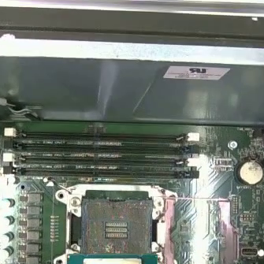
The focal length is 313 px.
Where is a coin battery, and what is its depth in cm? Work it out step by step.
Pixel: (250, 171)
Edges: (235, 172), (263, 172)
Apparent size = 263 - 235 = 28 px
Actual size: about 2.3 cm
Depth = focal length * actual size / apparent size = 313 * 2.3 / 28 = 25.7 cm
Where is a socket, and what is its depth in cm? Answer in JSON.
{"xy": [112, 224], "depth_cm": 26.1}
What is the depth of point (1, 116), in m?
0.259
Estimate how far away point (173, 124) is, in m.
0.267
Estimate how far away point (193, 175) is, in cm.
25.1
